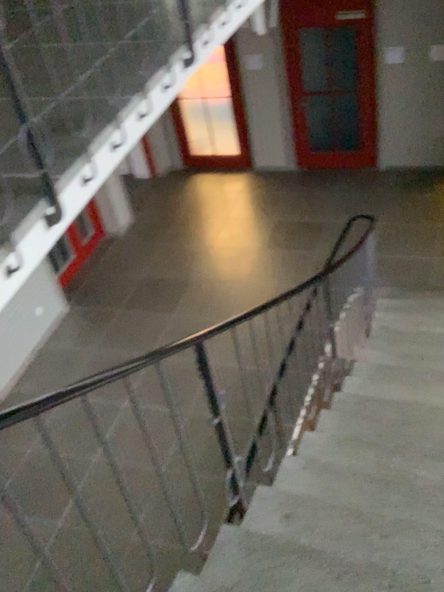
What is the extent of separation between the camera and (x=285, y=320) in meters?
2.92

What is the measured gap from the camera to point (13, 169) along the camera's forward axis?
8.49ft

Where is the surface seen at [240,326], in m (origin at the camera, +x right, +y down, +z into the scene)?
(0.07, 0.11, 2.44)

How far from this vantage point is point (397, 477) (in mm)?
2944

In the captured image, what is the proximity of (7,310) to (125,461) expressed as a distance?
0.79 metres

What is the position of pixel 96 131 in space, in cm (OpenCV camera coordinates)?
(-51, -67, 282)

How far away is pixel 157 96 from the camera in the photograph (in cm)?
323

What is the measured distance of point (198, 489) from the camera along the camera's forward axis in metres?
2.27

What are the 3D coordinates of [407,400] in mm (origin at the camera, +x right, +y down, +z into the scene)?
(1051, 593, 3862)

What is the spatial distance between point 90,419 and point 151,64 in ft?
7.02

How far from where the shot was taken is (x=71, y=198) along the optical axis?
255 cm

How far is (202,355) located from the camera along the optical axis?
7.08ft

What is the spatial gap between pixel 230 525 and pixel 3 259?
123cm

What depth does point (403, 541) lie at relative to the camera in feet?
7.99

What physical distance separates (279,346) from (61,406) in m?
1.45

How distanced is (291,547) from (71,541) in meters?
1.00

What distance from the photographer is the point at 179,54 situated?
355cm
